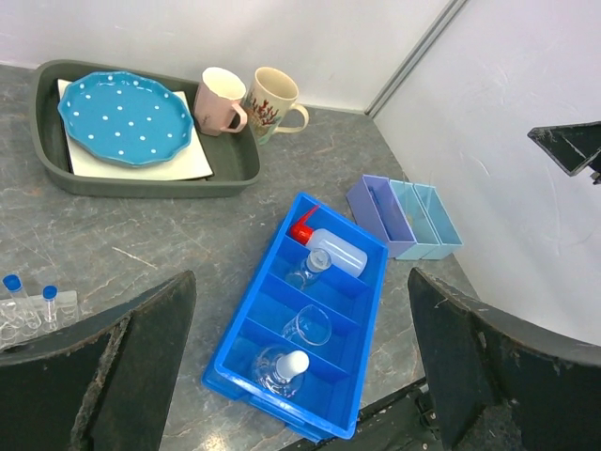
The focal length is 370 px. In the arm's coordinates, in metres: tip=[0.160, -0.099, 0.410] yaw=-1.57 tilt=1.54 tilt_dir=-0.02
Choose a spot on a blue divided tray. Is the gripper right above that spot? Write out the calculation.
Blue divided tray: at (310, 418)
Going straight down, the gripper lands at: (152, 426)
Error right in the picture: about 0.170 m
Error up in the picture: about 0.010 m
Picture right, in the arm's axes = (cos(yaw), sin(yaw)) = (cos(-1.57), sin(-1.57)) = (0.001, -1.000)
Picture up, in the arm's axes = (-sin(yaw), cos(yaw)) = (1.000, 0.001)
Move = error right * picture right + error up * picture up = 0.170 * (0.001, -1.000) + 0.010 * (1.000, 0.001) = (0.010, -0.170) m
Goal = tip + move = (0.160, -0.099) + (0.010, -0.170) = (0.170, -0.269) m
Length of the move = sqrt(0.010^2 + (-0.170)^2) = 0.170 m
Lined up (within 0.02 m)? 0.170 >= 0.02, so no
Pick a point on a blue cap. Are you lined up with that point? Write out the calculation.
Blue cap: at (49, 293)
Going straight down, the gripper lands at: (152, 426)
Error right in the picture: about -0.144 m
Error up in the picture: about 0.103 m
Picture right, in the arm's axes = (cos(yaw), sin(yaw)) = (cos(-1.57), sin(-1.57)) = (0.001, -1.000)
Picture up, in the arm's axes = (-sin(yaw), cos(yaw)) = (1.000, 0.001)
Move = error right * picture right + error up * picture up = -0.144 * (0.001, -1.000) + 0.103 * (1.000, 0.001) = (0.103, 0.144) m
Goal = tip + move = (0.160, -0.099) + (0.103, 0.144) = (0.263, 0.045) m
Length of the move = sqrt(0.103^2 + 0.144^2) = 0.177 m
Lined up (within 0.02 m)? 0.177 >= 0.02, so no
